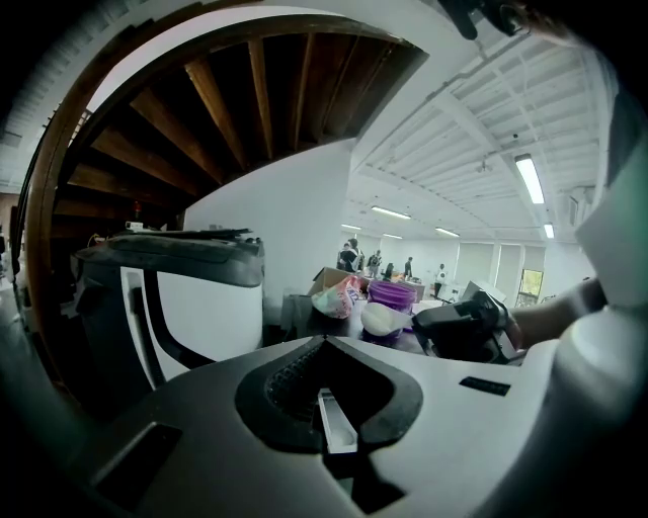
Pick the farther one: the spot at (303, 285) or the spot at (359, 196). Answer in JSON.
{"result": "spot at (359, 196)"}
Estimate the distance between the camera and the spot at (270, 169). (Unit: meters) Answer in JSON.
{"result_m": 1.42}
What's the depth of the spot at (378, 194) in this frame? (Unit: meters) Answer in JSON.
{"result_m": 3.27}
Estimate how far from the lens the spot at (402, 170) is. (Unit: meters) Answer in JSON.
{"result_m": 2.18}
